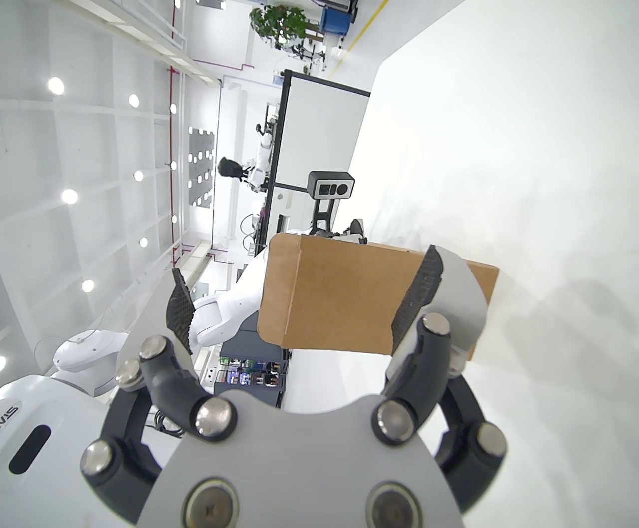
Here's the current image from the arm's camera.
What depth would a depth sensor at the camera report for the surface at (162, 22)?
approximately 4.443 m
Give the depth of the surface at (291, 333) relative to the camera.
approximately 0.163 m
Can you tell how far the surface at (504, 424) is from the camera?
approximately 0.152 m
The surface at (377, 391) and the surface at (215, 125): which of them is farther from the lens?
the surface at (215, 125)
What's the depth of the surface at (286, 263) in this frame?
approximately 0.156 m
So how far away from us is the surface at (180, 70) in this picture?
approximately 5.501 m
